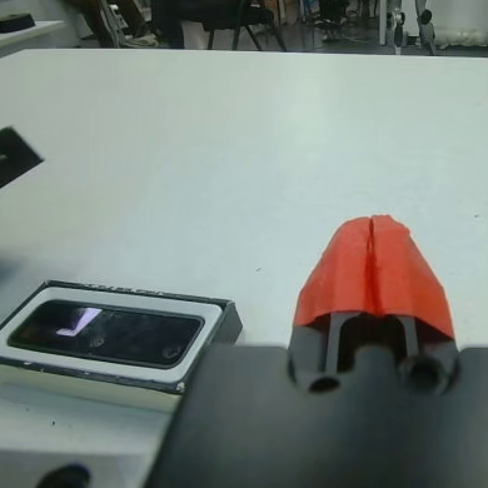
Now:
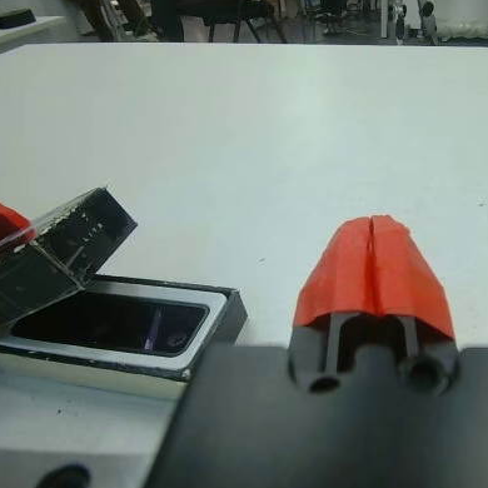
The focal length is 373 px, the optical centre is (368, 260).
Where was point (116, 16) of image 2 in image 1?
[116, 21]
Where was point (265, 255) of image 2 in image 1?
[262, 265]
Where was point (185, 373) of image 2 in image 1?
[180, 386]
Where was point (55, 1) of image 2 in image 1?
[55, 6]
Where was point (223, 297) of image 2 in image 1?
[218, 308]
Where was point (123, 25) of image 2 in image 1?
[122, 30]
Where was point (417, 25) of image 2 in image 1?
[415, 33]
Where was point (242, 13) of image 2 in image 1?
[241, 19]
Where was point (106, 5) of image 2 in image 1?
[106, 10]
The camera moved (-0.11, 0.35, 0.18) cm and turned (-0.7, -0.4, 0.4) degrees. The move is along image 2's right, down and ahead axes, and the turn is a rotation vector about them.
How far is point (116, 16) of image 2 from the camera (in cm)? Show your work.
In image 1: (116, 21)
Lens distortion: small
With the camera's turn undone = (116, 21) rotated by (0.7, 0.4, -0.4) degrees = (116, 17)
Disparity in y = 17 - 16 = 1 px, too small to triangulate
Depth ≈ 288.8 cm
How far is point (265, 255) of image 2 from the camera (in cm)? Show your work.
In image 1: (262, 265)
Lens distortion: small
With the camera's turn undone = (262, 265) rotated by (0.7, 0.4, -0.4) degrees = (265, 261)
Disparity in y = 261 - 255 = 6 px, too small to triangulate
Depth ≈ 22.4 cm
